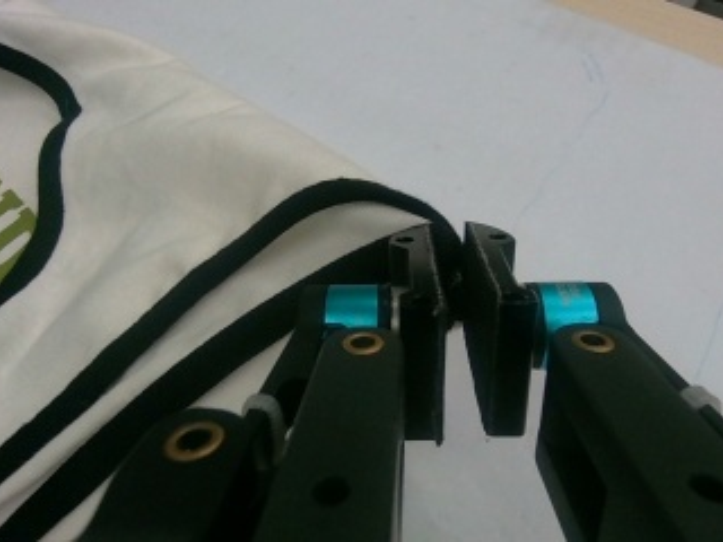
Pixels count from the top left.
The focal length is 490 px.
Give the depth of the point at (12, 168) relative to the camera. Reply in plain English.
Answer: It's about 7.7 inches away.
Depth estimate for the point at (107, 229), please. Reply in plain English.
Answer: Somewhere near 7.0 inches.
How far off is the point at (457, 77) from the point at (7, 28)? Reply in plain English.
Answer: It's about 8.1 inches.
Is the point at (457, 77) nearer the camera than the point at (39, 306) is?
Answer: No.
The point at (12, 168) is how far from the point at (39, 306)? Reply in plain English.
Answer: My estimate is 2.8 inches.
